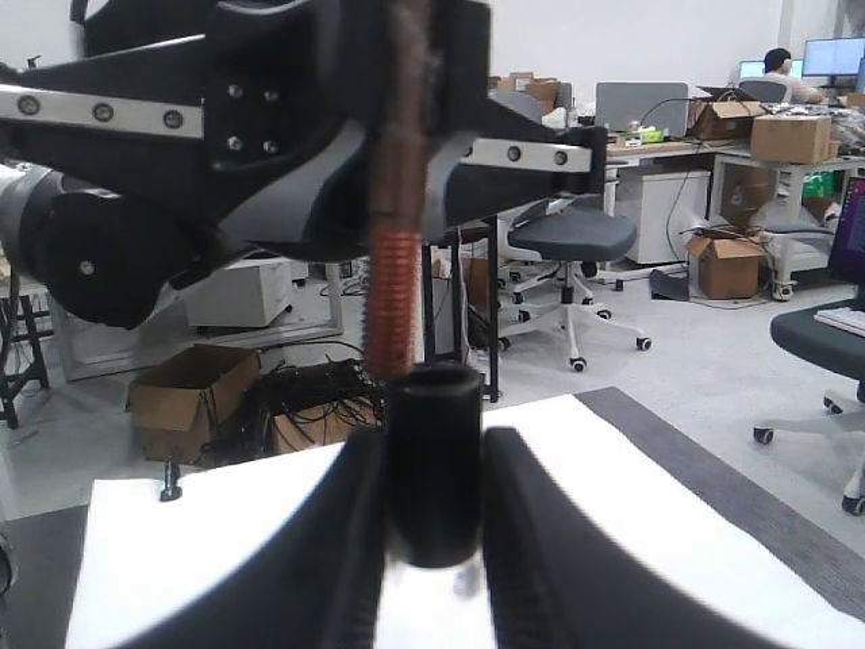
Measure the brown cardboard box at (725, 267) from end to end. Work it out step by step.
Real size ≈ 29.6 cm
Edges: (725, 299), (726, 238)
Apparent size = √((726 − 725)² + (299 − 238)²) = 61 px
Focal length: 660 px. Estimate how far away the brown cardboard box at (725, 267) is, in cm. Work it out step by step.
Distance = focal length × real size / apparent size = 660 × 29.6 / 61 = 320.3 cm
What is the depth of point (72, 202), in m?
0.252
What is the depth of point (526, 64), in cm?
448.5
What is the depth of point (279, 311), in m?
3.181
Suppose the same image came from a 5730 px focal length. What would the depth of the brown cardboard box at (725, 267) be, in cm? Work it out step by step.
Distance = focal length × real size / apparent size = 5730 × 29.6 / 61 = 2780.5 cm
